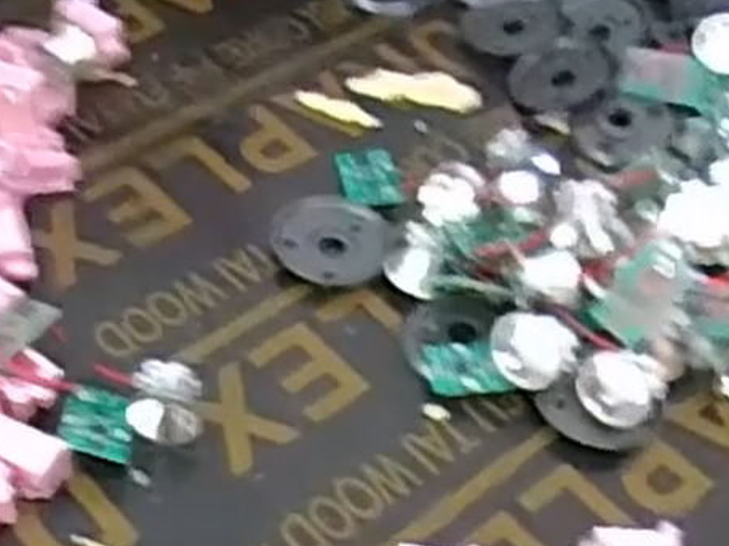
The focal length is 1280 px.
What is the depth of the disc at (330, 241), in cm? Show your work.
Opposite edges: (269, 241), (392, 241)
Actual size ≈ 4.5 cm
Size in the image = 392 − 269 = 123 px
Distance = focal length × actual size ÷ size in the image = 1280 × 4.5 ÷ 123 = 46.8 cm
